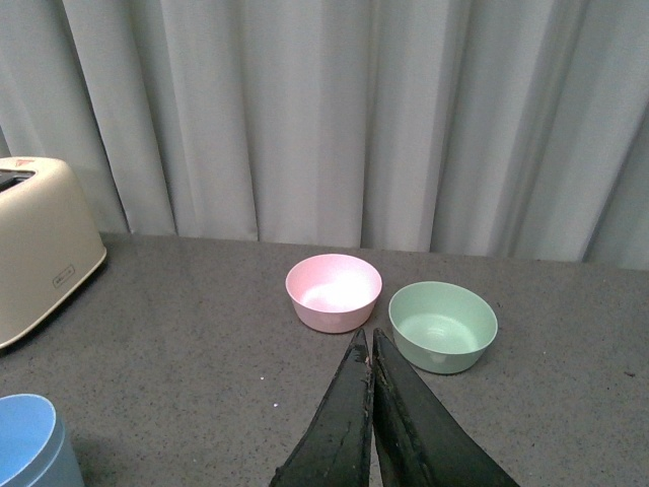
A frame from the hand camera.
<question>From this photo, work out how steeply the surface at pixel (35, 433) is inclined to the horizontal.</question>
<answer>78 degrees</answer>
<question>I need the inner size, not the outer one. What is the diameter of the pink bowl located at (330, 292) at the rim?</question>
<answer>11.6 cm</answer>
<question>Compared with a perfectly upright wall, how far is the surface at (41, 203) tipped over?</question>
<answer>6 degrees</answer>
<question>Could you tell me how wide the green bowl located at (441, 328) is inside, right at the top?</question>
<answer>11.3 cm</answer>
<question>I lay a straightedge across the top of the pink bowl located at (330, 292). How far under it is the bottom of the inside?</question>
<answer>4.5 cm</answer>
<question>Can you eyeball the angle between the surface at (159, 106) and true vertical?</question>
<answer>1 degree</answer>
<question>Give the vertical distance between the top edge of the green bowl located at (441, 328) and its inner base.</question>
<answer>4.5 cm</answer>
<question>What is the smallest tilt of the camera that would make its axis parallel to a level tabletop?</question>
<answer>31 degrees</answer>
